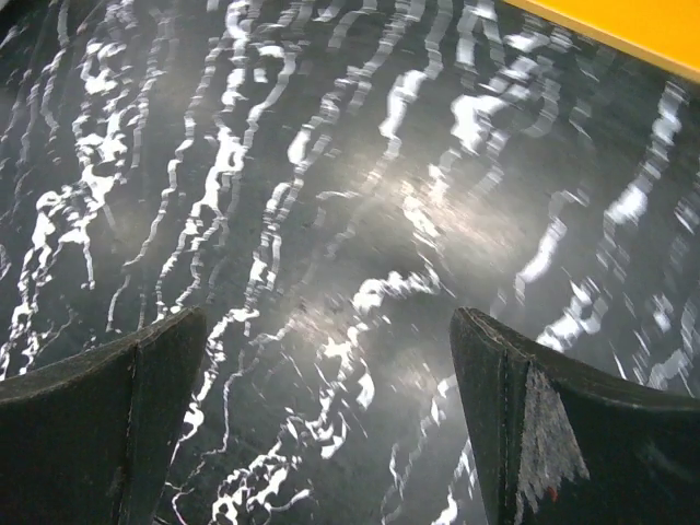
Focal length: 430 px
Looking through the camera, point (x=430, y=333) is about 0.326 m away.
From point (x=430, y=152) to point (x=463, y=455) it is 0.231 m.
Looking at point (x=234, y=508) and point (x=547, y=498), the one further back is point (x=234, y=508).
